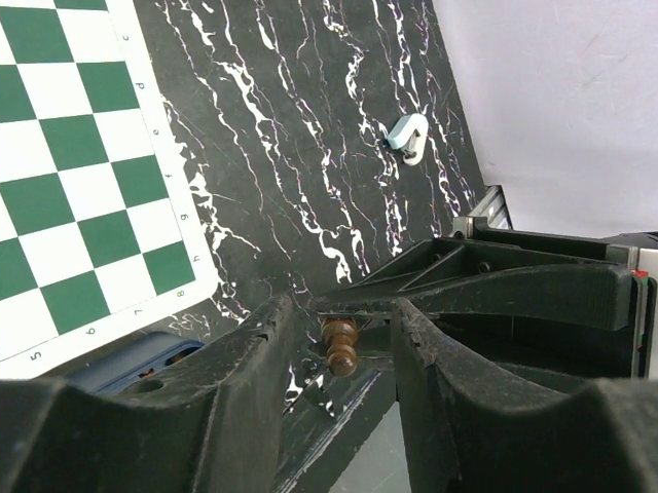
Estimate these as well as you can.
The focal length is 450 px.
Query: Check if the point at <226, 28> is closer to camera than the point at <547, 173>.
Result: yes
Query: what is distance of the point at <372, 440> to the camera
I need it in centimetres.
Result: 55.4
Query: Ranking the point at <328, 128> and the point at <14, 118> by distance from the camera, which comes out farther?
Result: point at <328, 128>
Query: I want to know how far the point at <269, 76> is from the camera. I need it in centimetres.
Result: 45.4
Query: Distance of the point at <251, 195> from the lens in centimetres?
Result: 43.6
